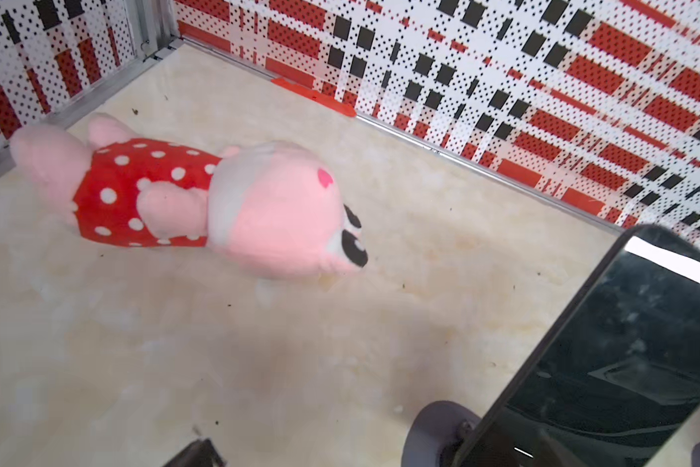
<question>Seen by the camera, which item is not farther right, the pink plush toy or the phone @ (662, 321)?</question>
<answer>the pink plush toy</answer>
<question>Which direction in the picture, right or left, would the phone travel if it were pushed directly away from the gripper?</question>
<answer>right</answer>
